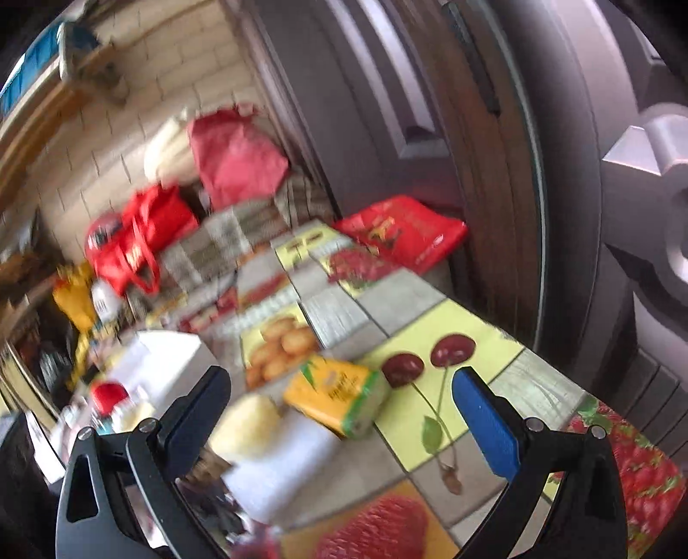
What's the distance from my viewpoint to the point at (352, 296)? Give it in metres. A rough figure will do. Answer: Looks like 0.30 m.
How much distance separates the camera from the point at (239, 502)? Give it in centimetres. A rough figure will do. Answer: I'd say 13 cm.
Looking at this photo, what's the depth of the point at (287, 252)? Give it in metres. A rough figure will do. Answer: 0.51 m, roughly.
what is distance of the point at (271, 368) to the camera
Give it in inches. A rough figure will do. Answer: About 10 in.
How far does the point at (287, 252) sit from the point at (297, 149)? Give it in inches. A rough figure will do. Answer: It comes to 16 in.
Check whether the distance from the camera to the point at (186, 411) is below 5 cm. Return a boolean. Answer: false
